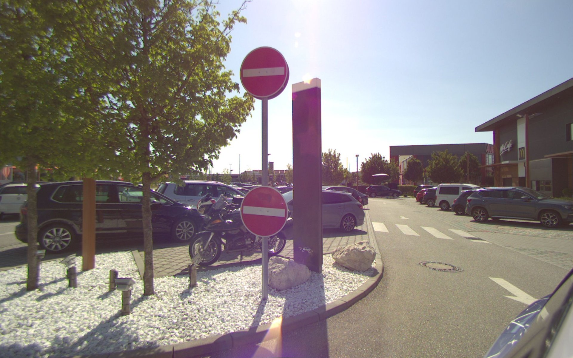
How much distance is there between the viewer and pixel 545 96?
25.6 meters

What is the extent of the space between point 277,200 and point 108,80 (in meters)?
2.07

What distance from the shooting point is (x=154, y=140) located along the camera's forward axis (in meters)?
3.70

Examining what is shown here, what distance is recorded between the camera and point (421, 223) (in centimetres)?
1325

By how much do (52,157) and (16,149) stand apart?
1.10 feet

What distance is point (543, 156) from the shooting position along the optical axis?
29.1 meters

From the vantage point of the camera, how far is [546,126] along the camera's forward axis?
28.5 meters

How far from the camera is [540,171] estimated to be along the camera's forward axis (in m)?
27.7

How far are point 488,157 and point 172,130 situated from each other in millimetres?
91225

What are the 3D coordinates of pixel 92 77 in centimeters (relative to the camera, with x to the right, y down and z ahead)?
(-196, -98, 306)

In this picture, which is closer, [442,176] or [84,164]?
[84,164]

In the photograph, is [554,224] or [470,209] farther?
[470,209]

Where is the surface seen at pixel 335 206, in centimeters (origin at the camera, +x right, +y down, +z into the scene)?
(180, 102, 1005)

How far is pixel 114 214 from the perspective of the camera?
272 inches

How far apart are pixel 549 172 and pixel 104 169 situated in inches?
1356

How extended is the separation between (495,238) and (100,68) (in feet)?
37.4

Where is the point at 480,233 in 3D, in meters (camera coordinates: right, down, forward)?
(7.10, 2.00, 10.66)

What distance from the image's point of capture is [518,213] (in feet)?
42.4

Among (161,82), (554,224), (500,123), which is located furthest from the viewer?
(500,123)

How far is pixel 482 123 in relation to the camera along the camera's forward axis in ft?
128

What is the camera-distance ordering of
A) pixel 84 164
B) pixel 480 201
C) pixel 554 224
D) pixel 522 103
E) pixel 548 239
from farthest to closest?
1. pixel 522 103
2. pixel 480 201
3. pixel 554 224
4. pixel 548 239
5. pixel 84 164

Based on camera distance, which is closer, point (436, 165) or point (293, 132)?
point (293, 132)

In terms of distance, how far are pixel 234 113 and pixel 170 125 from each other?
3.03 feet
